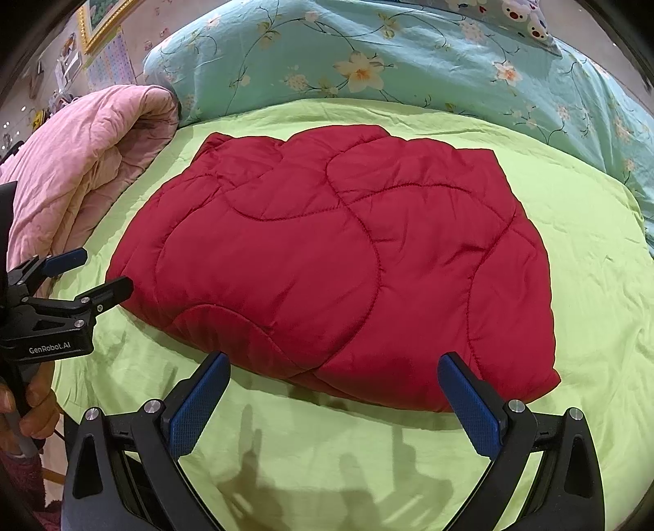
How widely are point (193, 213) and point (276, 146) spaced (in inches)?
6.20

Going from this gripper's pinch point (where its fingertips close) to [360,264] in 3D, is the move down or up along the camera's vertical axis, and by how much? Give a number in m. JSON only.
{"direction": "up", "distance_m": 0.047}

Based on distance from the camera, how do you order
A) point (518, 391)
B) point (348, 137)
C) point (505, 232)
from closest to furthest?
point (518, 391) < point (505, 232) < point (348, 137)

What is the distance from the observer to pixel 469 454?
0.457ft

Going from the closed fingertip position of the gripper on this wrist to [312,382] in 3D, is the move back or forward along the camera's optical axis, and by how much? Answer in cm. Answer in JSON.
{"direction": "forward", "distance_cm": 4.1}

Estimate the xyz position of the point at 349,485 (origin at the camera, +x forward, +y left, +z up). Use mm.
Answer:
(143, -14, -154)

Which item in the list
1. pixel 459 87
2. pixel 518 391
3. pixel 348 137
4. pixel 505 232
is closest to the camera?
pixel 518 391

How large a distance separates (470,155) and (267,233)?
9.03 inches

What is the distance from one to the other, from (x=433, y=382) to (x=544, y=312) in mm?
95

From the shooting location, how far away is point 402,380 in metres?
0.142

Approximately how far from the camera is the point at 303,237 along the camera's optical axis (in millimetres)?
176

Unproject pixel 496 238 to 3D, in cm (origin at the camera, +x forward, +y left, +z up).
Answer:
(16.4, -12.8, 3.2)

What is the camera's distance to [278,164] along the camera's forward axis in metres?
0.245

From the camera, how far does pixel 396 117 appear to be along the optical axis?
44.4 cm

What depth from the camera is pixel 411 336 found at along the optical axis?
0.466 feet

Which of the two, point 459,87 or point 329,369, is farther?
point 459,87

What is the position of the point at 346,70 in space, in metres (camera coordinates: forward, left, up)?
(0.402, -0.032, 0.448)

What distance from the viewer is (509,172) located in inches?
13.01

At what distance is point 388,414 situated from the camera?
17.3 centimetres

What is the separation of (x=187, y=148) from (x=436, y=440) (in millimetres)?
746

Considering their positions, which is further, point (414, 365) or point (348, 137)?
point (348, 137)

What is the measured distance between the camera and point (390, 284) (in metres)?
0.156

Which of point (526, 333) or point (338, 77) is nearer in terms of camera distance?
point (526, 333)

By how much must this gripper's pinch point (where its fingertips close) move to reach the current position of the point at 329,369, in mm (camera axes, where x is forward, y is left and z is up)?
(23, 2, -20)

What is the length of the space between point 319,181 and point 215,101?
58.7 cm

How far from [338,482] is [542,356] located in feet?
0.557

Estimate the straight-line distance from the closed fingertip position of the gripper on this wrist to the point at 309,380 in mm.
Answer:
55
